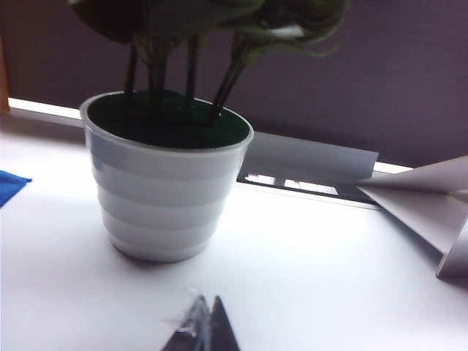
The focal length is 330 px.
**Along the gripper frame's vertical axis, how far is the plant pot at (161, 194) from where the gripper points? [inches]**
Down by 2.8 in.

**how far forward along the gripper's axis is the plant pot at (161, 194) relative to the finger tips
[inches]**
About 6.9 in.

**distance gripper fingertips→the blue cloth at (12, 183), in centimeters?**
About 41.0 cm.

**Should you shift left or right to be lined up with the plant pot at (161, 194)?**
Left.

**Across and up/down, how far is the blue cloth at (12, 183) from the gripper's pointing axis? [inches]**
Left by 10.6 in, down by 4.9 in.

